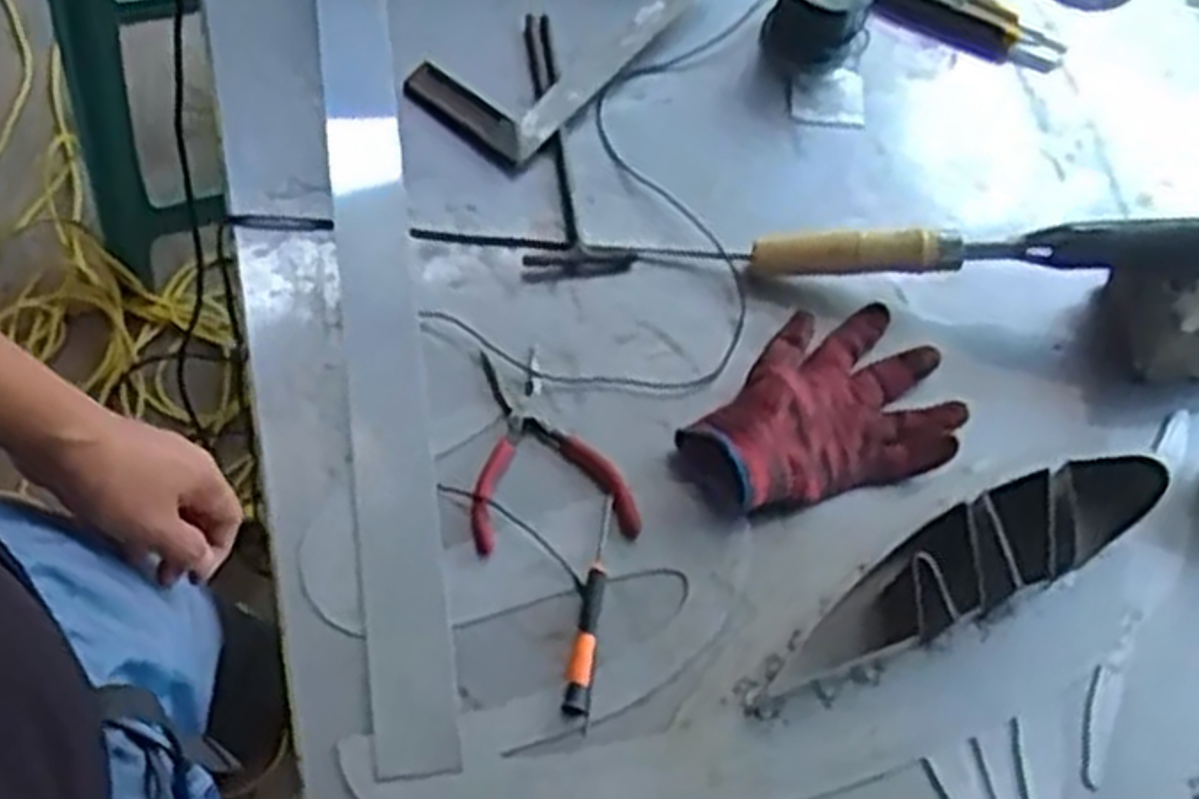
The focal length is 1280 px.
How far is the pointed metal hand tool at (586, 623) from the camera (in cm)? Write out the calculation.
Edges: (605, 499), (576, 721)
True span parallel to the image plane ≈ 13.8 cm
Apparent span = √((605 - 576)² + (721 - 499)²) = 224 px
Distance = focal length × true span / apparent span = 1280 × 13.8 / 224 = 78.9 cm
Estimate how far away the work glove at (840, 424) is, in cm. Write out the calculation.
Edges: (686, 479), (963, 404)
True span parallel to the image plane ≈ 18.9 cm
Apparent span = √((963 - 686)² + (479 - 404)²) = 287 px
Distance = focal length × true span / apparent span = 1280 × 18.9 / 287 = 84.3 cm
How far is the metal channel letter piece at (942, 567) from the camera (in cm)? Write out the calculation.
Edges: (765, 692), (1169, 472)
True span parallel to the image plane ≈ 28.2 cm
Apparent span = √((1169 - 765)² + (692 - 472)²) = 460 px
Distance = focal length × true span / apparent span = 1280 × 28.2 / 460 = 78.5 cm
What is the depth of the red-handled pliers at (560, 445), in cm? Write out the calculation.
Edges: (482, 351), (482, 558)
True span parallel to the image plane ≈ 13.4 cm
Apparent span = 558 - 351 = 207 px
Distance = focal length × true span / apparent span = 1280 × 13.4 / 207 = 82.9 cm
